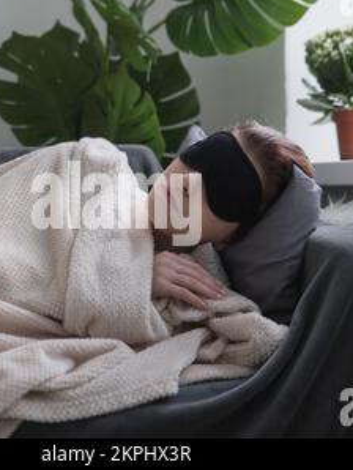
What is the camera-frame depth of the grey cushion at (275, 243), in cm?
146.5
